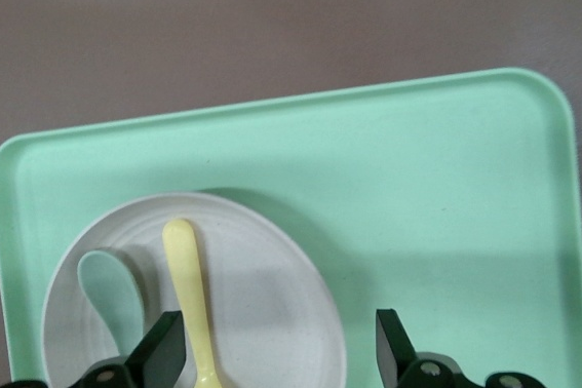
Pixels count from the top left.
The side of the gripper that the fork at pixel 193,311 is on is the left.
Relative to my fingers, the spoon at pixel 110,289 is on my left.
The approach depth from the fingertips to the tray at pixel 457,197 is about 77 mm.
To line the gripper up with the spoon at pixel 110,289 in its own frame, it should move 113 mm left and 21 mm down.
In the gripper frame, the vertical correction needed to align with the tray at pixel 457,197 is 39 mm up.
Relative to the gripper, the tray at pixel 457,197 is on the right.
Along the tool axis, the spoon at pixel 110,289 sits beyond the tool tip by 86 mm.
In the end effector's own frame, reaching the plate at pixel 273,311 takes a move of 9 mm left, 36 mm down and 87 mm forward.
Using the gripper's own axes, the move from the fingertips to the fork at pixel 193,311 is 60 mm left, 35 mm down and 86 mm forward.
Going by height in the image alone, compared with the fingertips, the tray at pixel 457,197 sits higher.
